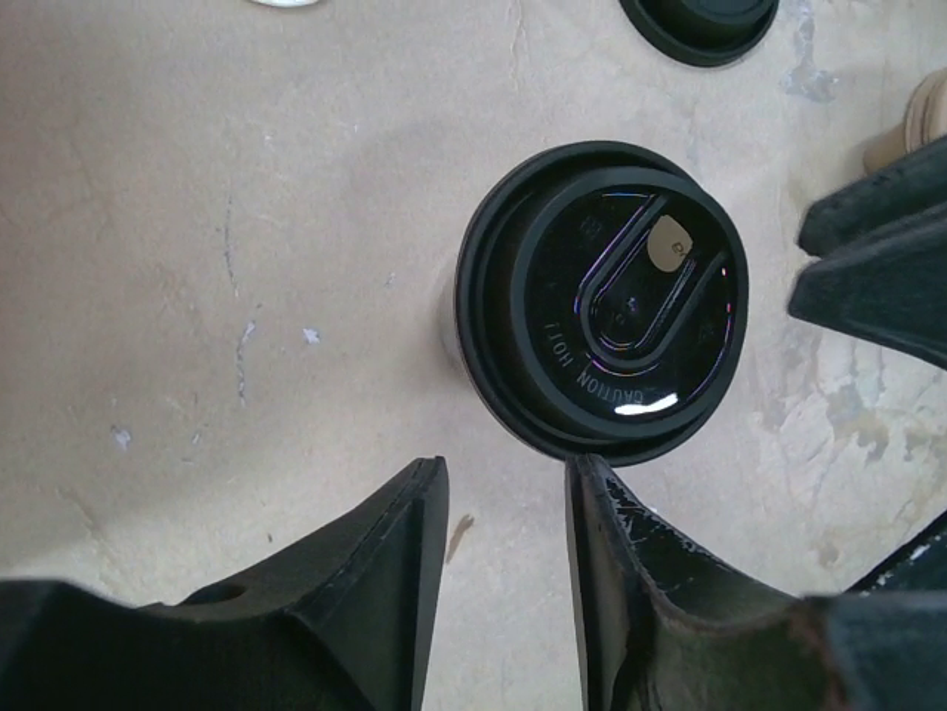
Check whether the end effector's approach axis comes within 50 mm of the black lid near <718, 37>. No
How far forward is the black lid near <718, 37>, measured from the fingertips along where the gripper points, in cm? About 22.2 cm
